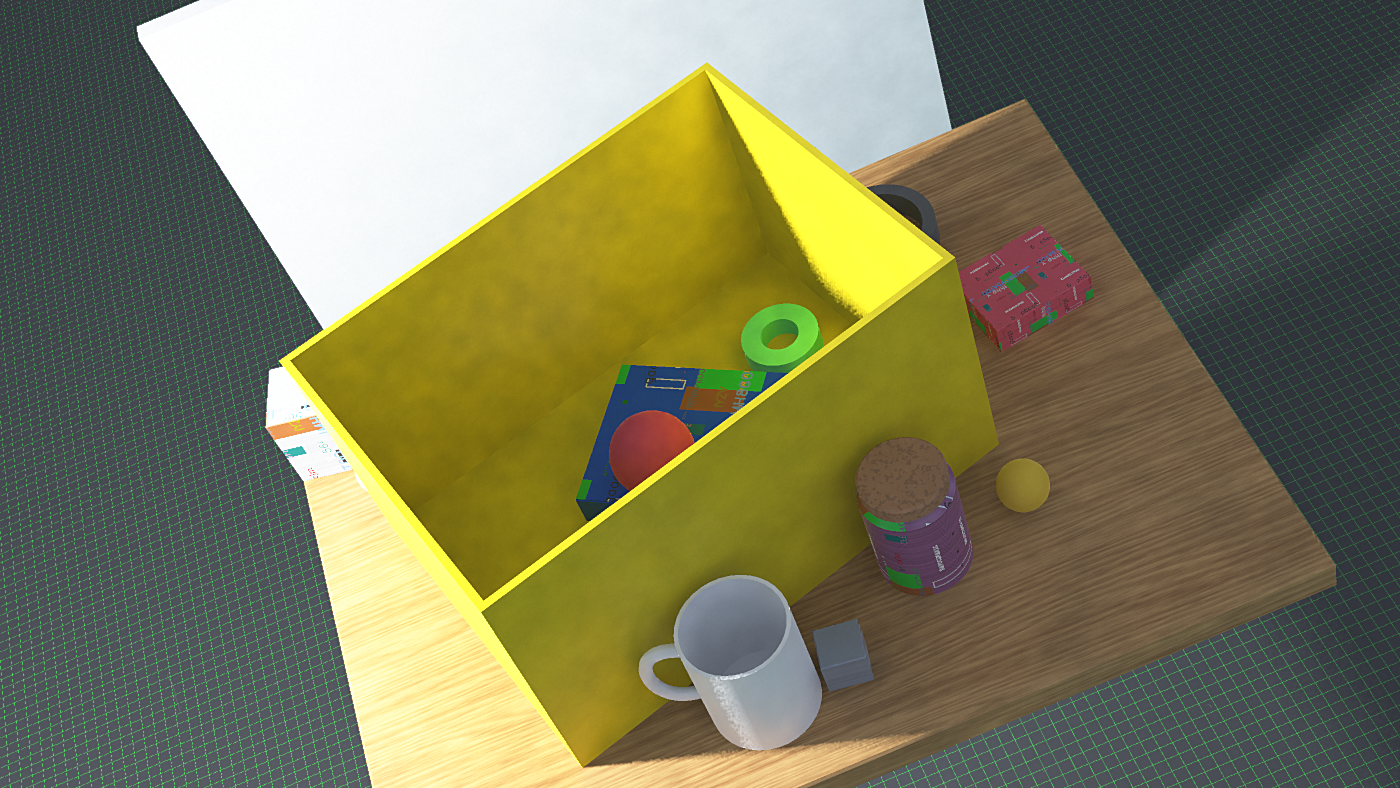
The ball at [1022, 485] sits 4.7 feet from the camera.
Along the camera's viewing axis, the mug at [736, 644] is 4.7 feet out.
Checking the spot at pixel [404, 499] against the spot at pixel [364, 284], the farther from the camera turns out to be the spot at pixel [364, 284].
